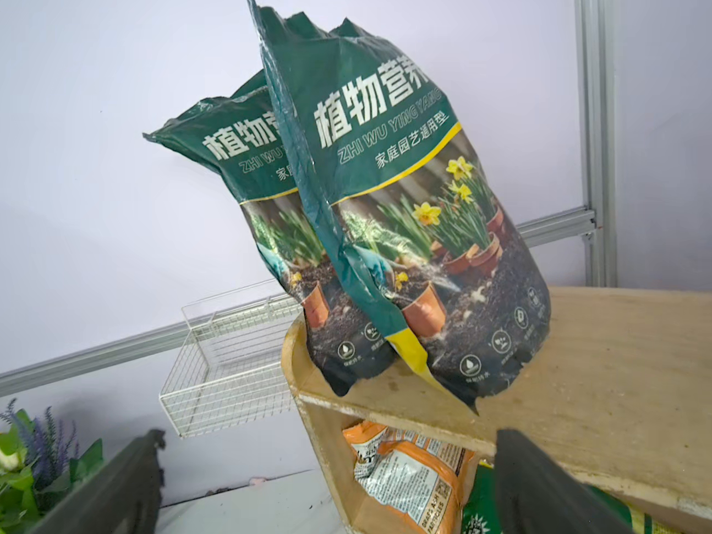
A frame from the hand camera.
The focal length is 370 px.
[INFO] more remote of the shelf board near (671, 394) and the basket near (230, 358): basket
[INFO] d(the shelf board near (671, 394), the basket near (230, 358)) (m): 0.598
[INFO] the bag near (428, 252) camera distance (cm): 28.8
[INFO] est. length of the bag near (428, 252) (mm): 298
